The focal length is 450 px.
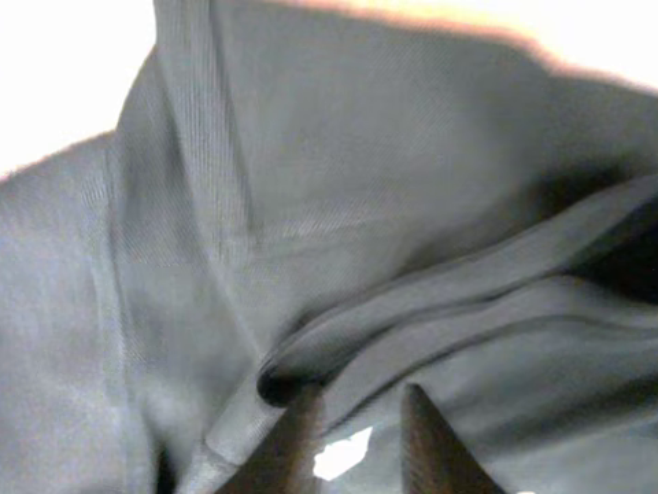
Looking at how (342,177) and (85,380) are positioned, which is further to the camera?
(85,380)

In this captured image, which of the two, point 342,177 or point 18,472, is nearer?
point 342,177

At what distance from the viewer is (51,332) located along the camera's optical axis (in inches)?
5.80

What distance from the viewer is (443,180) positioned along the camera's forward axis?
0.132 meters

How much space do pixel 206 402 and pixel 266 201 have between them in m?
0.074

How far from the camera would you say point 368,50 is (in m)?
0.120

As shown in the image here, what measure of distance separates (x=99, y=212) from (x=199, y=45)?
2.19 inches

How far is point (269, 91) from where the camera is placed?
12.3cm

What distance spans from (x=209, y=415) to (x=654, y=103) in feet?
0.584

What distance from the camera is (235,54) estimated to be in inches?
4.68

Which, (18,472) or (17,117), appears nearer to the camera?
(17,117)

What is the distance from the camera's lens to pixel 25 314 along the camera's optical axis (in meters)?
0.145

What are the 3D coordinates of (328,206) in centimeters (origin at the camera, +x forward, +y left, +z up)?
(13.5, 0.0, 1.2)

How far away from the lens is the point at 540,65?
0.124m

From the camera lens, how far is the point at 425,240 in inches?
5.41

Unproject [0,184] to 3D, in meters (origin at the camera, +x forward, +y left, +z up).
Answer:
(0.135, 0.094, 0.018)

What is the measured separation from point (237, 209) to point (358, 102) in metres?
0.047

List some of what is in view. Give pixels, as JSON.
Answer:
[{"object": "collar folds", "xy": [476, 273]}]
